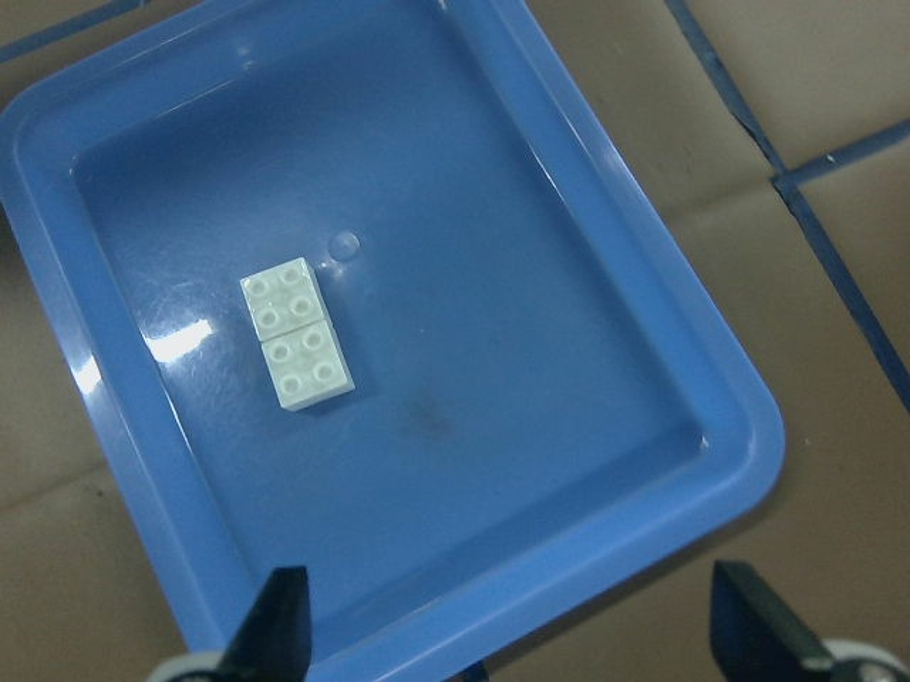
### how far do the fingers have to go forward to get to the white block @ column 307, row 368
0.145 m

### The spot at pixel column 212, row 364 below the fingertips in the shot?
no

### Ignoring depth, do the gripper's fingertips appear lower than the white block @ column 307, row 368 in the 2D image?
yes

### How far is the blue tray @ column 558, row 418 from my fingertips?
0.157 m

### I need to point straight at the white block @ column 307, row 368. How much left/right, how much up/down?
left: 0.081 m, up: 0.029 m

